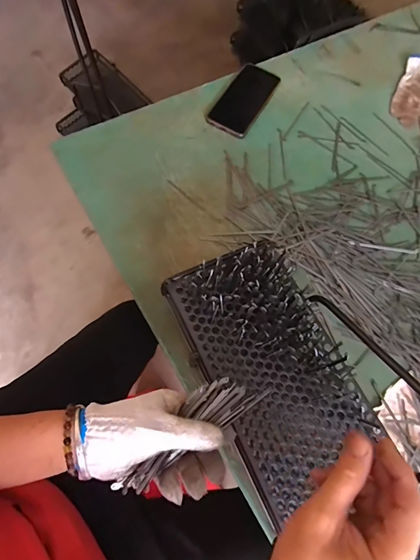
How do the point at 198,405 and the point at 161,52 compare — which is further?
the point at 161,52

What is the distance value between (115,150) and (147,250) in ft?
0.64

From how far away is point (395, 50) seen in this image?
73.3 cm

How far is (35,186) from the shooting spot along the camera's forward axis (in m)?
1.23

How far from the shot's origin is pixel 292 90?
26.29 inches

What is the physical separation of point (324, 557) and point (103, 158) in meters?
0.57

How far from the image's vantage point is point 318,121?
25.54 inches

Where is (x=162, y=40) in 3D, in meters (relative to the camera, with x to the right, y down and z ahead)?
(-0.231, -1.158, 1.714)

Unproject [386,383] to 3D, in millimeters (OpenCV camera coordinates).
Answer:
(235, 138, 474)

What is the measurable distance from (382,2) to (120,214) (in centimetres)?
121.7

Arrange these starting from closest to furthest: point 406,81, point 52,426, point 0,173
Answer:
point 52,426
point 406,81
point 0,173

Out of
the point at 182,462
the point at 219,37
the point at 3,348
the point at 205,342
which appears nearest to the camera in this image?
the point at 182,462

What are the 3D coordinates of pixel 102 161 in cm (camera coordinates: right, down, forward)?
(-17.6, -19.4, 58.2)

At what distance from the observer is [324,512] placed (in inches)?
9.18

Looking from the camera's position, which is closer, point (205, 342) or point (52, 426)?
point (52, 426)

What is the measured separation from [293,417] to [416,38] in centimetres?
82.8

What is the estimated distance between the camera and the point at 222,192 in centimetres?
57.0

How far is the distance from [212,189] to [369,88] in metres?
0.40

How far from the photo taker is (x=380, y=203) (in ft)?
1.94

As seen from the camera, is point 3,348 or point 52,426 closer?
point 52,426

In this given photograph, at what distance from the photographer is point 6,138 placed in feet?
4.58

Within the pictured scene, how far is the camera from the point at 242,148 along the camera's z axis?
61.2cm

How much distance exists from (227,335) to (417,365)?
0.28m
